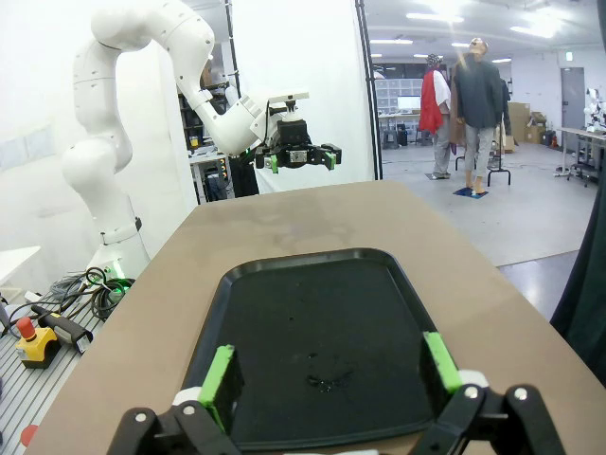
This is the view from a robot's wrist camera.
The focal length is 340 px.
viewer distance to the point at (249, 63) = 2.05 meters.
distance camera to the point at (442, 163) = 4.16 meters.
the point at (516, 130) to the point at (442, 163) dist = 3.80 meters.
viewer distance to the point at (516, 130) = 6.19 meters.
camera-to-point at (164, 79) distance = 1.52 meters.
depth at the point at (511, 178) = 4.02 meters.
more distant: the point at (250, 256) or the point at (145, 77) = The point at (145, 77).
distance the point at (164, 79) to the point at (249, 63) = 0.73 meters.
